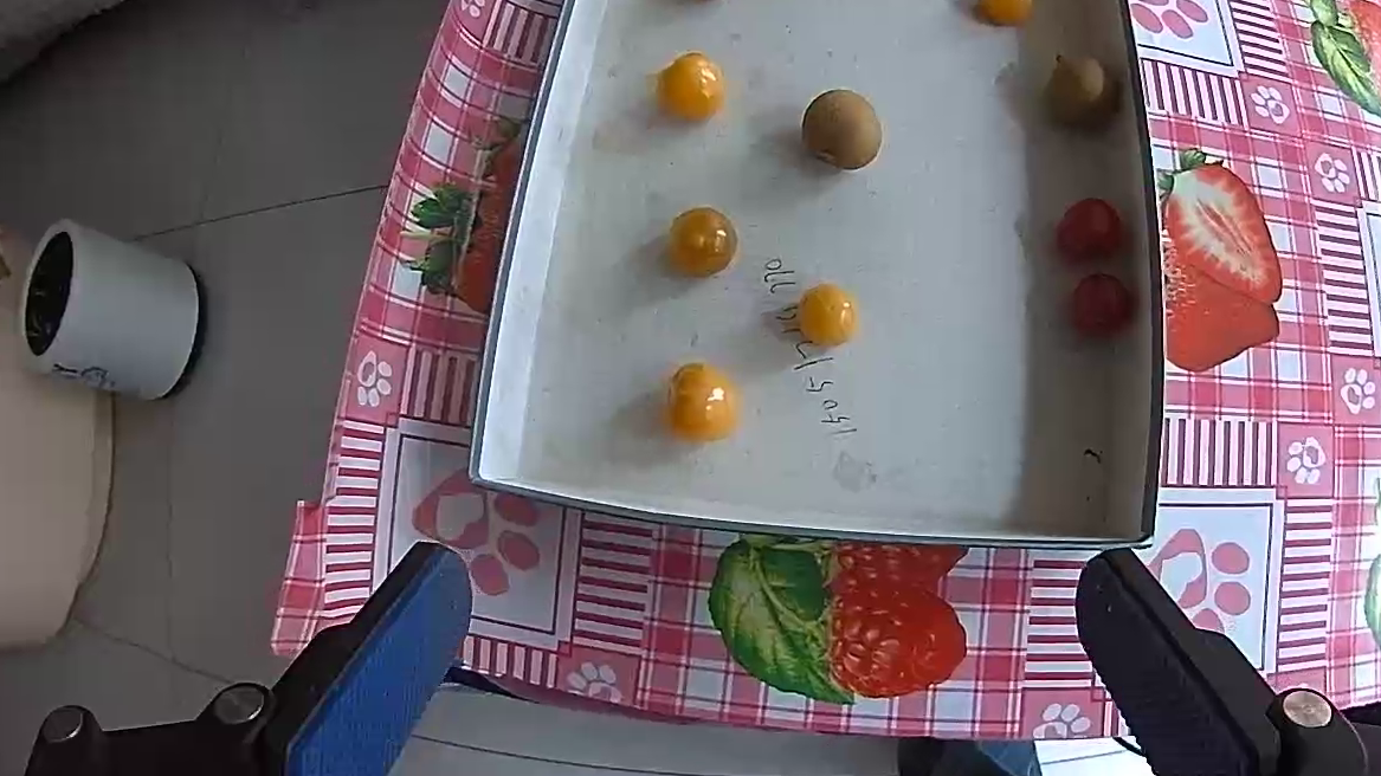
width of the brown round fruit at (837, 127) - 2.8 cm.
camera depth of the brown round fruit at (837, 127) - 23.1 cm.
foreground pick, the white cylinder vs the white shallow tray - The white shallow tray.
